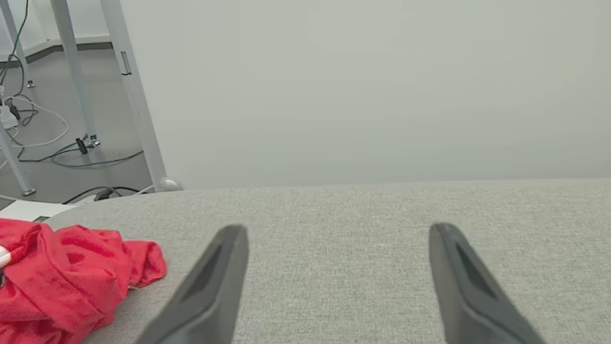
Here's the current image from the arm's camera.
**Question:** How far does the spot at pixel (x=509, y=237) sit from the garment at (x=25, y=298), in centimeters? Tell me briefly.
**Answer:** 33.5 cm or so.

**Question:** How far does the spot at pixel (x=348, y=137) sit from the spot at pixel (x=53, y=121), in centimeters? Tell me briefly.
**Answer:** 159.6 cm or so.

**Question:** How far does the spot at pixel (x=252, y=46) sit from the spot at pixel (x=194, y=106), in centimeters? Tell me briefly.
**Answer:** 13.3 cm or so.

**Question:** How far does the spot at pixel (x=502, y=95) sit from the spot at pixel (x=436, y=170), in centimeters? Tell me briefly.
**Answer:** 14.2 cm or so.

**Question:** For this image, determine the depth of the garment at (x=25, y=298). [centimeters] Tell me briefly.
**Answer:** Around 25.4 cm.

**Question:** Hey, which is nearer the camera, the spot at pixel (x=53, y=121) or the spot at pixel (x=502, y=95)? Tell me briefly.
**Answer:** It looks like the spot at pixel (x=502, y=95) is nearer.

